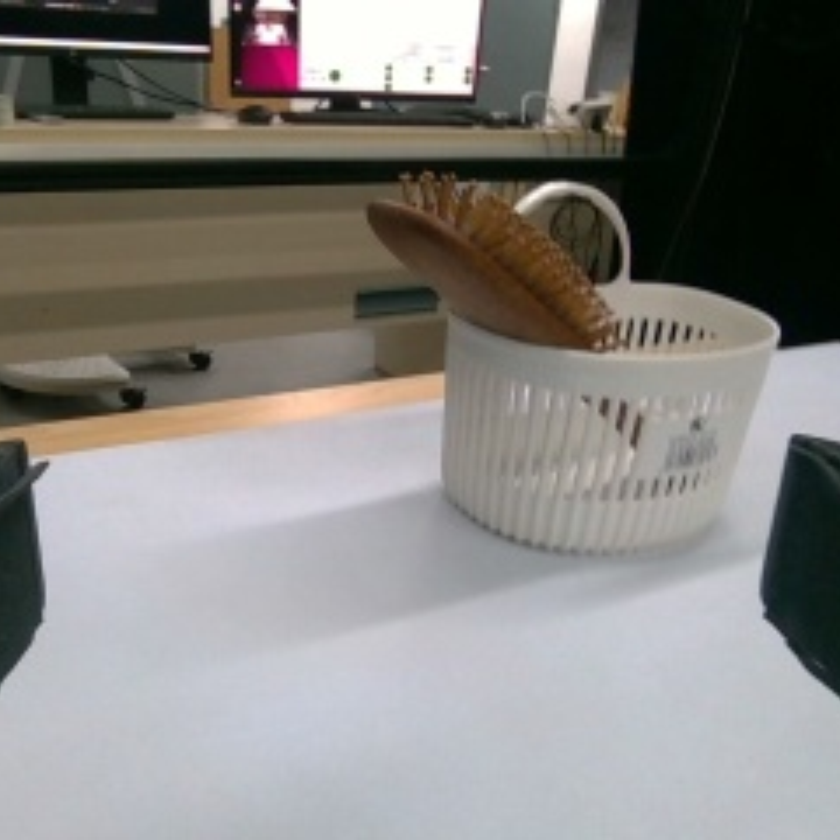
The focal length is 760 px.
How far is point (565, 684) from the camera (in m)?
0.28
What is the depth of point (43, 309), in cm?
141.5
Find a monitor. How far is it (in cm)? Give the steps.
Pixel: (337, 50)
Edges: (229, 56), (477, 56)
Span in pixels = 477 - 229 = 248 px
Actual span ~ 60.8 cm
Distance from the camera = focal length * actual span / span in pixels = 760 * 60.8 / 248 = 186.3 cm
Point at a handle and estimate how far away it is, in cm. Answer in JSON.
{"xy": [551, 190], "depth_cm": 38.6}
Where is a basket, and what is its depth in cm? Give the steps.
Pixel: (593, 439)
Edges: (448, 344), (740, 443)
Span in pixels = sqrt((740 - 448)**2 + (443 - 344)**2) = 308 px
Actual span ~ 14.3 cm
Distance from the camera = focal length * actual span / span in pixels = 760 * 14.3 / 308 = 35.3 cm
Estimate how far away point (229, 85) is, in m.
1.73
